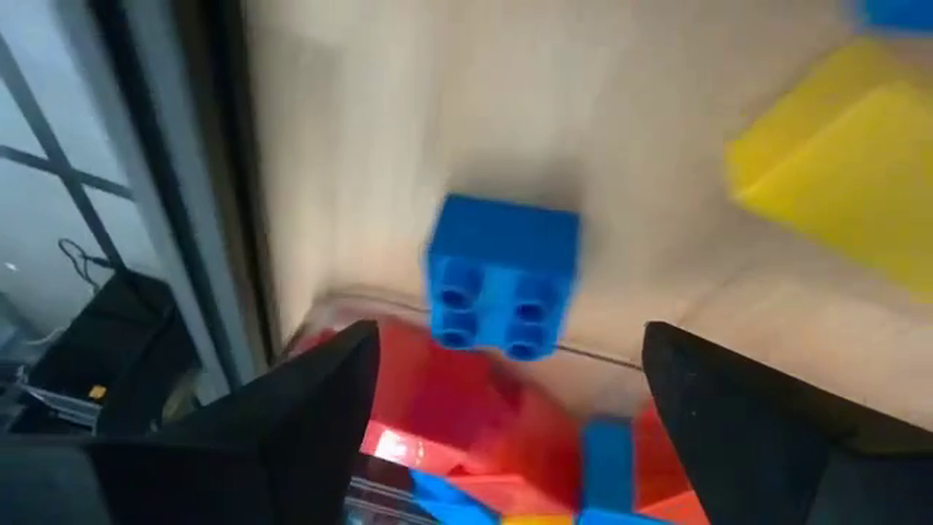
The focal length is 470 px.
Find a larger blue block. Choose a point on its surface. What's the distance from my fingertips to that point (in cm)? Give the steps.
Where the fingertips would meet: at (514, 349), depth ~ 11.0 cm
Larger blue block: at (503, 247), depth ~ 9.7 cm
Forward = object depth - fingertip depth = 9.7 - 11.0 = -1.3 cm
Right of the fingertips ~ -0.3 cm
Down from the fingertips ~ -2.3 cm
Distance = sqrt(forward**2 + right**2 + down**2) = sqrt((-1.3)**2 + (-0.3)**2 + (-2.3)**2) = 2.7 cm
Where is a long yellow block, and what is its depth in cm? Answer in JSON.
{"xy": [831, 159], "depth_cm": 6.7}
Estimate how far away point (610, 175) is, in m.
0.10
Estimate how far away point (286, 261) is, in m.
0.14
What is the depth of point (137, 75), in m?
0.08
